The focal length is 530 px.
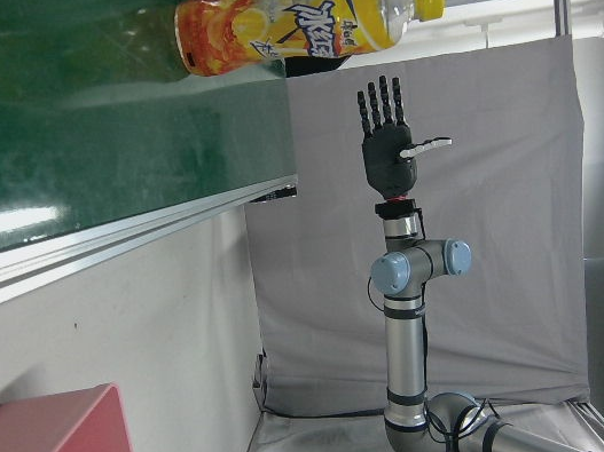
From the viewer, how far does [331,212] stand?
1505mm

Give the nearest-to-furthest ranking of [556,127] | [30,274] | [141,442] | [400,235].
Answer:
1. [30,274]
2. [141,442]
3. [400,235]
4. [556,127]

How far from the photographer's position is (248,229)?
5.096ft

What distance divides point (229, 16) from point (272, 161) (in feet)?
1.557

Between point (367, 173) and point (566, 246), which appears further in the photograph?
point (566, 246)

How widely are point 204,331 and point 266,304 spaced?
528 mm

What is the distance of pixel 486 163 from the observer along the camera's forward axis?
1451mm

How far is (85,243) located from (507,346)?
1473 mm

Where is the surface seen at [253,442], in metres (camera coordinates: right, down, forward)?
(-0.122, 0.548, 1.338)

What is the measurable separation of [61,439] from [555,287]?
4.602 ft

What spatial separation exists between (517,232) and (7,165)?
1453 millimetres

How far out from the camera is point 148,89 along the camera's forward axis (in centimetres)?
35.6

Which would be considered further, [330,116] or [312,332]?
[312,332]

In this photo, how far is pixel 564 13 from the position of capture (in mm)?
1391

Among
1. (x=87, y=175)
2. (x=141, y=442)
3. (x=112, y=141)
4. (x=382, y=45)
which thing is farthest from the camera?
(x=141, y=442)

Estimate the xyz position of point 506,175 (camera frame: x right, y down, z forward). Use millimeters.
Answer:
(553, -137, 1452)

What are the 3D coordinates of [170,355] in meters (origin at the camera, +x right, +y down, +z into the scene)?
(-0.218, 0.215, 0.871)

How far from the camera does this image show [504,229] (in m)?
1.472

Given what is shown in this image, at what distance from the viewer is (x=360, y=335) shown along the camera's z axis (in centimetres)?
156.0

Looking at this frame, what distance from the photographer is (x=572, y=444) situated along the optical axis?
1.323 metres

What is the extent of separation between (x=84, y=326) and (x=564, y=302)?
131.6cm

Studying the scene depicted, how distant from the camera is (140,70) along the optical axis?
0.346 meters

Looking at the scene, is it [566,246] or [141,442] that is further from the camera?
[566,246]
